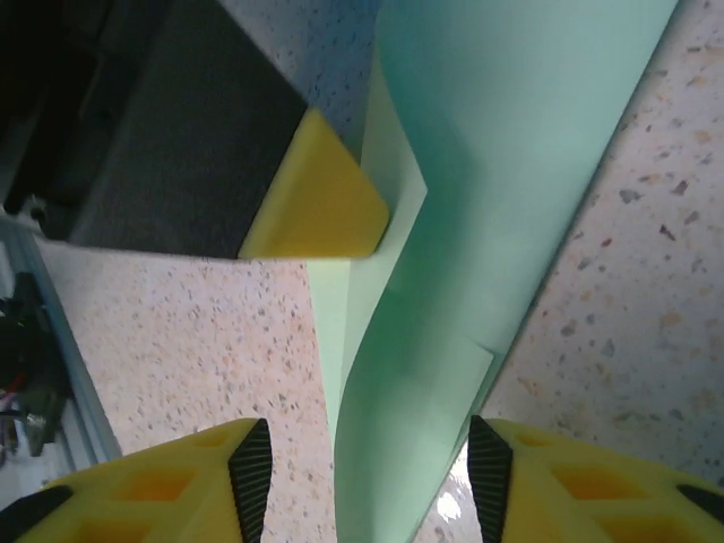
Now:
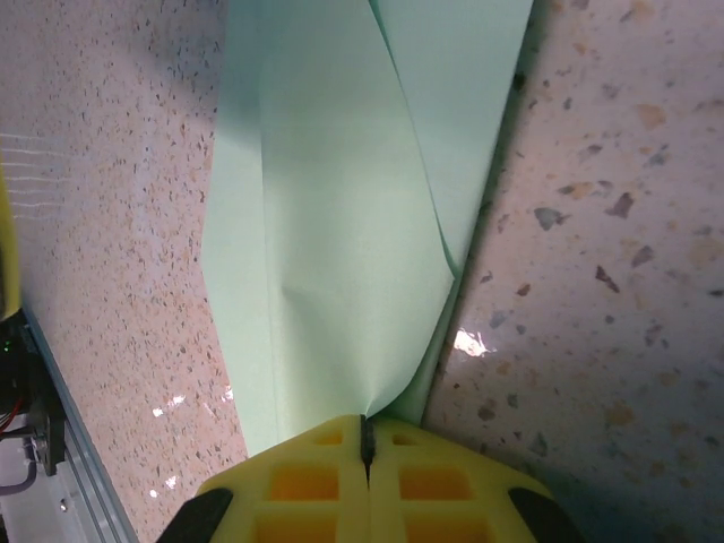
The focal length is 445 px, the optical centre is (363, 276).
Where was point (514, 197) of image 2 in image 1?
[605, 183]
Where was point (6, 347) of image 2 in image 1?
[20, 323]
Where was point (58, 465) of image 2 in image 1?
[46, 445]
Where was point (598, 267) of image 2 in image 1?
[662, 225]
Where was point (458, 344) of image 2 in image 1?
[550, 282]
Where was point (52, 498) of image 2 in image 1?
[22, 482]
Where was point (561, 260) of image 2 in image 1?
[636, 222]
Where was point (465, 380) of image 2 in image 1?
[553, 308]
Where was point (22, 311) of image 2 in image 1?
[38, 292]
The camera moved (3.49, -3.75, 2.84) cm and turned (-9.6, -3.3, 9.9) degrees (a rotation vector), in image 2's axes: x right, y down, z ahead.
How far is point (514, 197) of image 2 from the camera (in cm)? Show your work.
Same point in image 1: (605, 183)
Lens distortion: small
With the camera's turn undone = (605, 183) rotated by (9.6, 3.3, -9.9) degrees = (627, 49)
Parallax in y = 49 - 197 = -148 px
Pixels from centre = 49 - 276 = -227 px
Depth = (focal length * move down - pixels from centre * move ahead) / parallax = (445 * (-3.75) - (-227) * 2.84) / (-148) = (-1668.75 - (-644.68)) / (-148) = -1024.07 / (-148) = 6.9 cm
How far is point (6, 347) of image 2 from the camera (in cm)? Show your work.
Same point in image 1: (20, 323)
Lens distortion: small
With the camera's turn undone = (20, 323) rotated by (9.6, 3.3, -9.9) degrees = (69, 301)
Parallax in x = 69 - 6 = 63 px
Pixels from centre = 69 - 363 = -294 px
Depth = (focal length * move right - pixels from centre * move ahead) / parallax = (445 * 3.49 - (-294) * 2.84) / 63 = (1553.05 - (-834.96)) / 63 = 2388.01 / 63 = 37.9 cm
